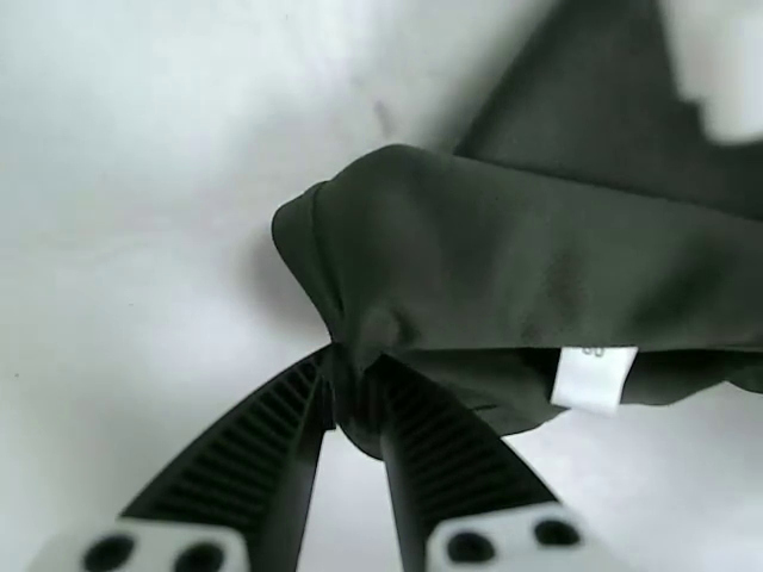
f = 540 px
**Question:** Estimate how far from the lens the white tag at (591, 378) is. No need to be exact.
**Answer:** Somewhere near 16 cm.

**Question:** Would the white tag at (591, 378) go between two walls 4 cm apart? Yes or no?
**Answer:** yes

